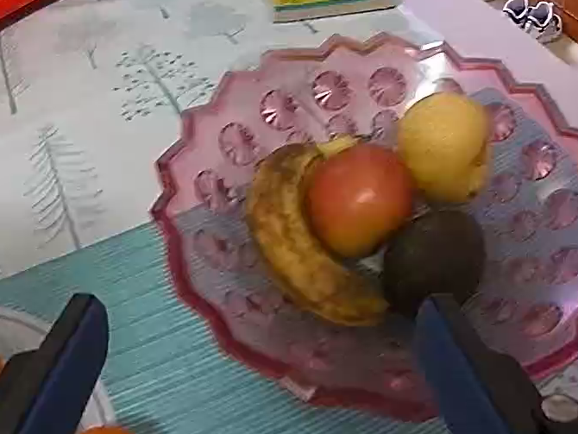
How wide is the red fruit seen at <362, 187> from the gripper's point of view, in centimetres? Answer in a sentence.
Answer: To grasp the red fruit seen at <362, 187>, the gripper must open about 6.5 cm.
I'd like to know the distance between the dark fruit seen at <434, 254> and the pink bowl seen at <554, 242>. Use centimetres. Answer in a sentence.
Answer: A string stretched from the dark fruit seen at <434, 254> to the pink bowl seen at <554, 242> would measure 8.6 cm.
